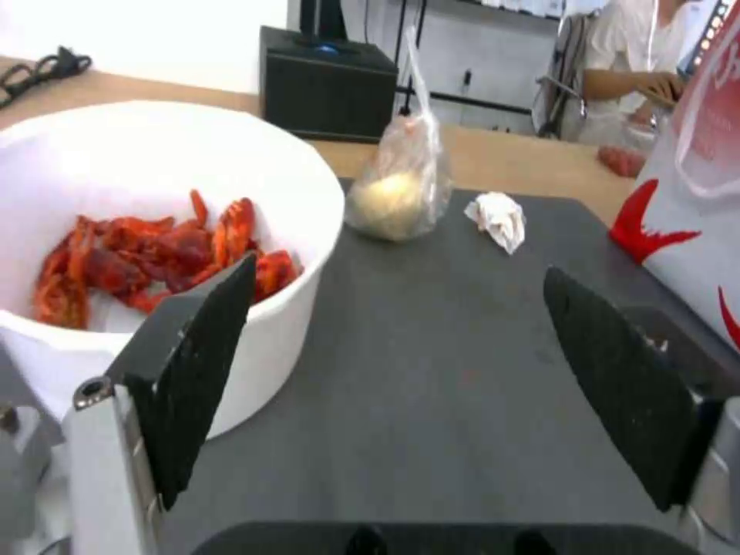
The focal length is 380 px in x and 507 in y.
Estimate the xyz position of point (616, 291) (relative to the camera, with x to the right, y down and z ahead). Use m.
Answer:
(0.298, 0.011, 0.446)

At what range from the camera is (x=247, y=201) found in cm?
31.4

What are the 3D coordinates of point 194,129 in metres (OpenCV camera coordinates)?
(-0.144, -0.094, 0.312)

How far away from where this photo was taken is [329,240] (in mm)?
236

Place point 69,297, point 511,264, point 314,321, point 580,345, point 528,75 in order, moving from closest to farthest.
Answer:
point 580,345, point 69,297, point 314,321, point 511,264, point 528,75

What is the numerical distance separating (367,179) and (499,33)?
3.03 meters

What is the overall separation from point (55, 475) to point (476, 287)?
0.37 metres

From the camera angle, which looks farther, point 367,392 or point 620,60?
point 620,60

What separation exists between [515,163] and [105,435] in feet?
2.35

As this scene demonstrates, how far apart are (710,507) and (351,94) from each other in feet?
1.82

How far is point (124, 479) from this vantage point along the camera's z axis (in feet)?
0.20

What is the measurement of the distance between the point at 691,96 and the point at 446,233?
280 mm

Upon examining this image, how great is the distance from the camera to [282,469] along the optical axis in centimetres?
23.3

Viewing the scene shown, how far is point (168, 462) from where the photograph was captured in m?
0.08

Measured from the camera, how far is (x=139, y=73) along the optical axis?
25.20 inches

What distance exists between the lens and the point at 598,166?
77.9 centimetres

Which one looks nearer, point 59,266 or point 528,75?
point 59,266

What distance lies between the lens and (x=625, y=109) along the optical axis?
1.68 m

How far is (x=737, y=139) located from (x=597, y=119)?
1.65m

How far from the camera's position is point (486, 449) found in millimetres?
271

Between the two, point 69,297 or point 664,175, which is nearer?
point 69,297

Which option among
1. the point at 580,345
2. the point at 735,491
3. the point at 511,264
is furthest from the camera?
the point at 511,264

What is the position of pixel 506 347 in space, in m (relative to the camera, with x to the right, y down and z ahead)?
(0.129, 0.047, 0.347)
